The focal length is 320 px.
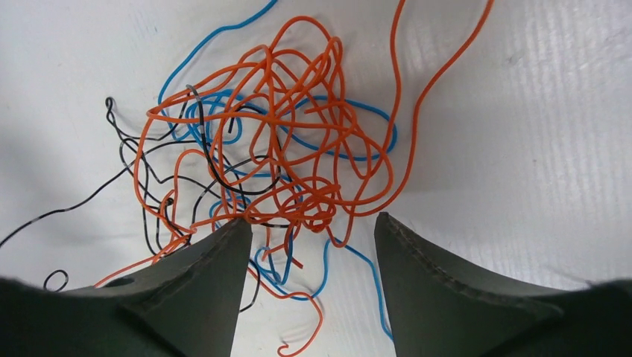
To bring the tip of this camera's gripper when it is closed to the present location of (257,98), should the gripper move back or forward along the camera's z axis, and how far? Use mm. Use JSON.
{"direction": "forward", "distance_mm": 22}

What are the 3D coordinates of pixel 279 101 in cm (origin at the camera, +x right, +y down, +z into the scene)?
(-1.9, -4.1, 16.7)

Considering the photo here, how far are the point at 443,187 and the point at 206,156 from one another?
13.2 cm

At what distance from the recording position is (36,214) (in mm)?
326

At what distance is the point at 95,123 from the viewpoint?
0.771 feet

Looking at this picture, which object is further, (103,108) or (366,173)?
(103,108)

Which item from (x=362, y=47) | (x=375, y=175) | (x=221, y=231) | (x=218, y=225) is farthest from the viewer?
(x=218, y=225)

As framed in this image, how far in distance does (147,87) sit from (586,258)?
0.25 metres

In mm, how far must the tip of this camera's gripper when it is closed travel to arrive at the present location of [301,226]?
46

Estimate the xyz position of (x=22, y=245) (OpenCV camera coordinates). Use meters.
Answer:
(-0.339, 0.074, 0.368)

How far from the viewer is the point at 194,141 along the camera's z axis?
202 millimetres

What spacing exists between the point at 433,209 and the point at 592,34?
0.09 meters

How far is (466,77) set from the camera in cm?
13.1

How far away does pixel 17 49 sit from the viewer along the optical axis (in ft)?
0.78

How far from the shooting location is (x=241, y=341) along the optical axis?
266 millimetres

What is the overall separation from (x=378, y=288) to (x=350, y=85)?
11.6 centimetres

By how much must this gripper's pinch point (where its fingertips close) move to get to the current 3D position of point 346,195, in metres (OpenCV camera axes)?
(0.018, -0.010, 0.024)

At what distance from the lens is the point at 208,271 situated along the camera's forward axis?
3.55 inches

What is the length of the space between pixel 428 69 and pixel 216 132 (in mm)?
122

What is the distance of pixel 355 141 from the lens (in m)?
0.16

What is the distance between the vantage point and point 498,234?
0.490 ft

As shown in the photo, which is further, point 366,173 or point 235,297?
point 366,173

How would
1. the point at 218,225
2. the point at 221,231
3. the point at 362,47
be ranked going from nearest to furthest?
the point at 221,231 < the point at 362,47 < the point at 218,225

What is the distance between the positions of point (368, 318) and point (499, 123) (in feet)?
0.45

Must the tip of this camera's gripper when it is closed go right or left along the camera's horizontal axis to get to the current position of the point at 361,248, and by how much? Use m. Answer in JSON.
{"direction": "right", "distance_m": 0.027}

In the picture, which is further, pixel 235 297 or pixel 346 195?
pixel 346 195

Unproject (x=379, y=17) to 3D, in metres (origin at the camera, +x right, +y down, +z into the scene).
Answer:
(0.027, -0.069, 0.135)
